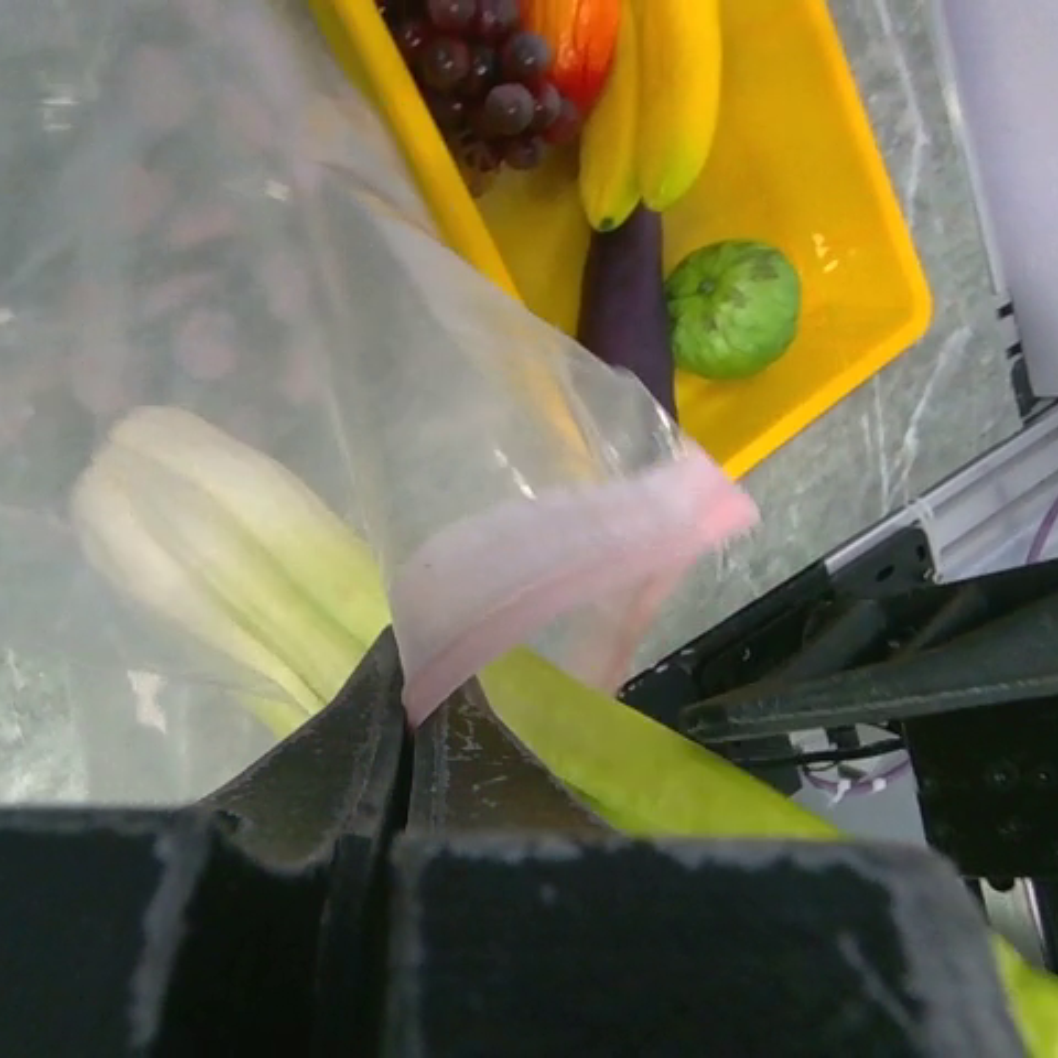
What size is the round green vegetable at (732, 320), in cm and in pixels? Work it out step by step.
True size ≈ 6.8 cm
Endpoints: (732, 241), (732, 378)
Apparent size = 378 − 241 = 137 px
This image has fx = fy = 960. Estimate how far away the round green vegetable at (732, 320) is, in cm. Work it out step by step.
Depth = focal length × true size / apparent size = 960 × 6.8 / 137 = 47.6 cm
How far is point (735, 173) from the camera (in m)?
0.54
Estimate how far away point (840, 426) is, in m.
0.59
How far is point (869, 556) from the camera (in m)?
0.61
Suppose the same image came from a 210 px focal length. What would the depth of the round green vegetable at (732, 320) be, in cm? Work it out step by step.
Depth = focal length × true size / apparent size = 210 × 6.8 / 137 = 10.4 cm
